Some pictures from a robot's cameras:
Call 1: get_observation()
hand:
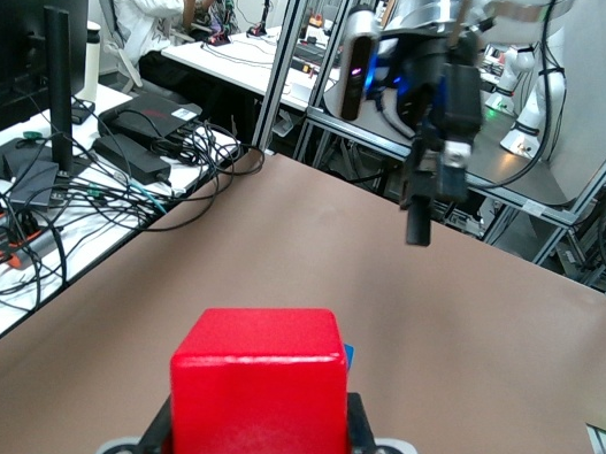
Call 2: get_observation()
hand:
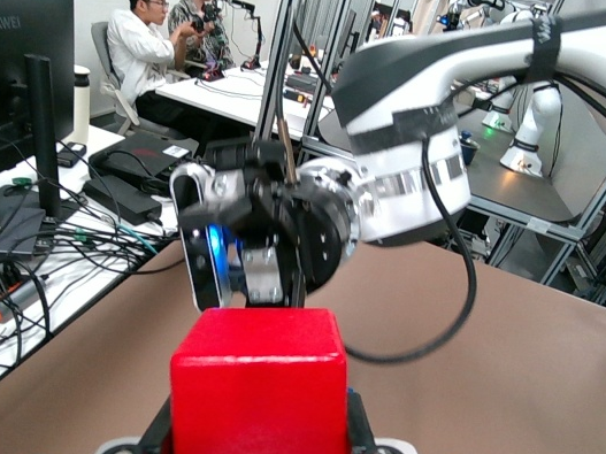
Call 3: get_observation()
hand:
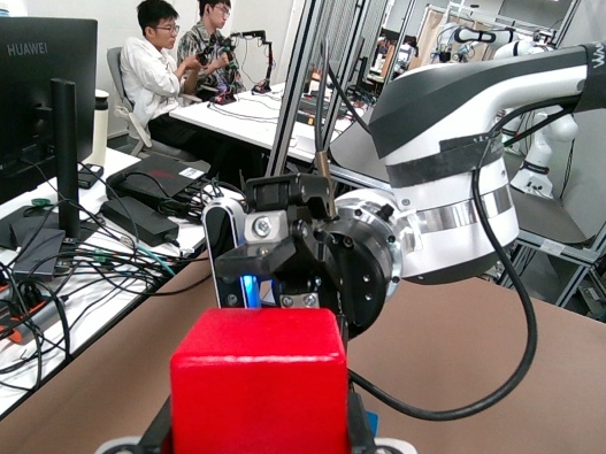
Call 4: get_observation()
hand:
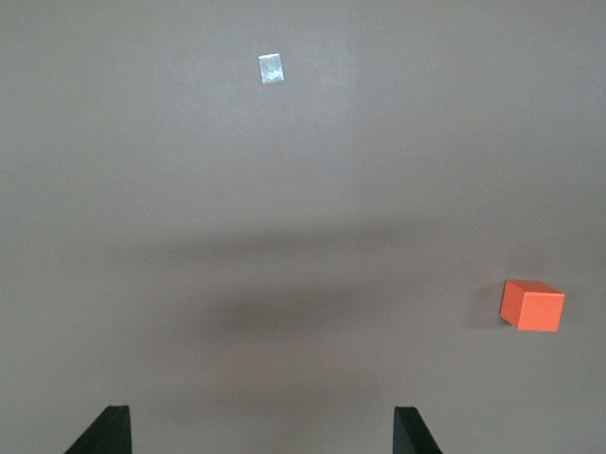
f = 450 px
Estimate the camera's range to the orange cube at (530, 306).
0.529 meters
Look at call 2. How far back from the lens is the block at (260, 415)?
0.121 meters
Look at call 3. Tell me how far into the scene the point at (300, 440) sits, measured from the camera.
0.122 meters
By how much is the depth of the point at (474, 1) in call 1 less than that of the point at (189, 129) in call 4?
0.080 meters
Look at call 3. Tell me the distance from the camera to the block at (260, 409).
0.121 meters
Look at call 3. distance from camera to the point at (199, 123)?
2.343 meters
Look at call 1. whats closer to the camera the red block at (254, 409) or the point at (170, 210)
the red block at (254, 409)
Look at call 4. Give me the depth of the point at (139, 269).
0.544 meters
